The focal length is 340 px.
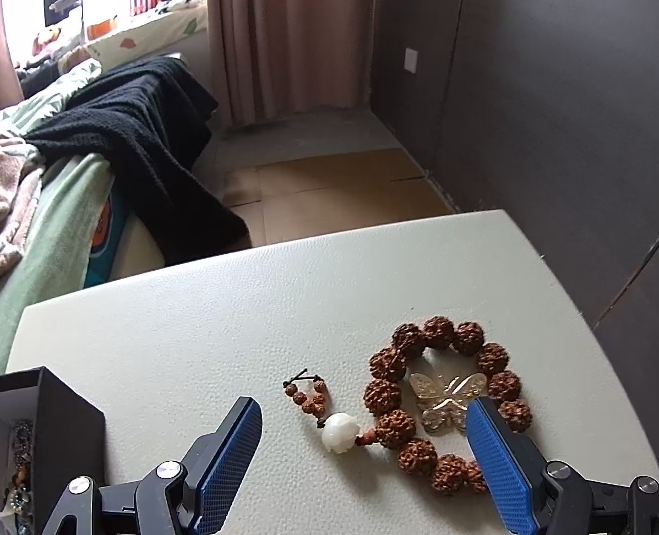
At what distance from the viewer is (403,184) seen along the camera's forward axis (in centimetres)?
107.6

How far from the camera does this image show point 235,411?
9.7 cm

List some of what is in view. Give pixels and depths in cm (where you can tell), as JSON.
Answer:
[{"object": "open black box", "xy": [62, 424]}, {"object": "white table", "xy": [249, 314], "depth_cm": 20.1}, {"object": "white carved bead", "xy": [340, 432], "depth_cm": 13.7}]

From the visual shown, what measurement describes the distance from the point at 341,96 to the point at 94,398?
4.969 feet

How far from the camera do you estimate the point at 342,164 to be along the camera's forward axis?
46.16 inches

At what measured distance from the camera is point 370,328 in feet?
0.622

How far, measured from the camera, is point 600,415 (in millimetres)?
134

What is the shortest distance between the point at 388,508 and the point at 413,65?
1.244 m

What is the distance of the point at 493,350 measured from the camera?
0.158 meters

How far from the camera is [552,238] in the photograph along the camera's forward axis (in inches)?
22.87

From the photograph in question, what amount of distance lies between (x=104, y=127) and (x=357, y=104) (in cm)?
123.8

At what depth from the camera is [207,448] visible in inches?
3.13

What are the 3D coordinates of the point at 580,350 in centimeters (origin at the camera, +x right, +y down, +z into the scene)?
(15.7, 4.8, 16.5)

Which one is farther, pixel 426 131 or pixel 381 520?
pixel 426 131

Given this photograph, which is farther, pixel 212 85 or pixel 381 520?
pixel 212 85

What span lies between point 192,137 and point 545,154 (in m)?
0.943

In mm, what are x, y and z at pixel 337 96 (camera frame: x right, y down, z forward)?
(21, -782, 1402)

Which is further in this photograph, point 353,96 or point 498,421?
point 353,96
